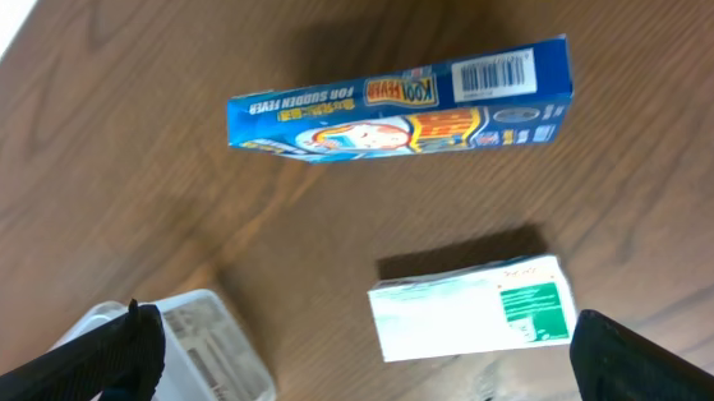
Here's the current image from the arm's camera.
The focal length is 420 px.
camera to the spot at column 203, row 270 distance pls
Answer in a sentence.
The spot at column 203, row 270 lies at roughly 36 cm from the camera.

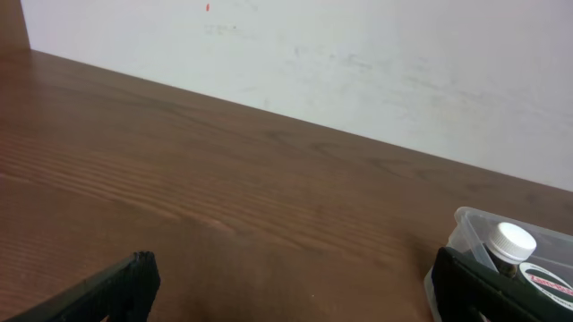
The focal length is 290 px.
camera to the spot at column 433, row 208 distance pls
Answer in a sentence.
The spot at column 433, row 208 lies at roughly 46 cm from the camera.

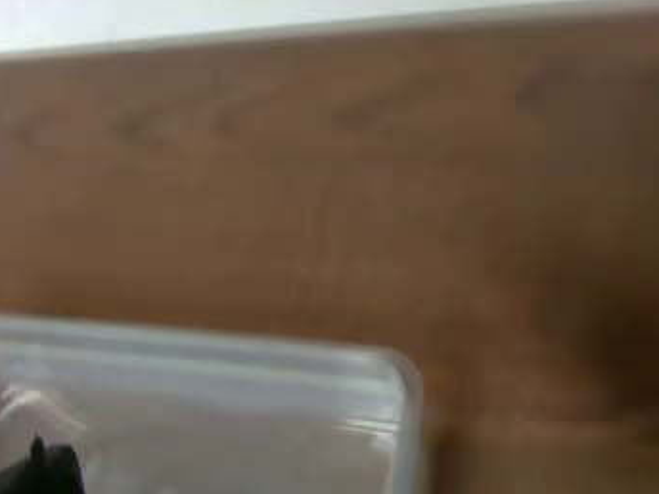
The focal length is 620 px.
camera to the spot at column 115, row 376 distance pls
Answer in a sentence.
The spot at column 115, row 376 lies at roughly 42 cm from the camera.

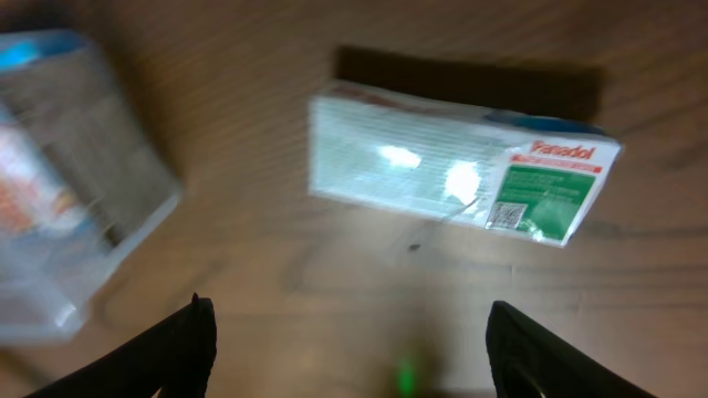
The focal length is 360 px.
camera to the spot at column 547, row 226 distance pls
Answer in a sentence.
The spot at column 547, row 226 lies at roughly 15 cm from the camera.

